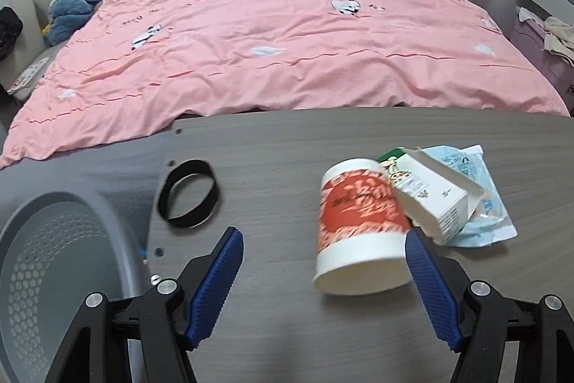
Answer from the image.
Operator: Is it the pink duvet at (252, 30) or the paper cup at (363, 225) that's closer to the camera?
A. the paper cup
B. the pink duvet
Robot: A. the paper cup
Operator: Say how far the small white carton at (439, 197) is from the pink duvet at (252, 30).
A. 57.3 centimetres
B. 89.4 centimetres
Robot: A. 57.3 centimetres
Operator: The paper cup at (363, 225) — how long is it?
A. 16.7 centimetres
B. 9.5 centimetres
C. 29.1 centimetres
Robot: B. 9.5 centimetres
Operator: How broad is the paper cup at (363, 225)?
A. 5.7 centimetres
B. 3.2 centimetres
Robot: A. 5.7 centimetres
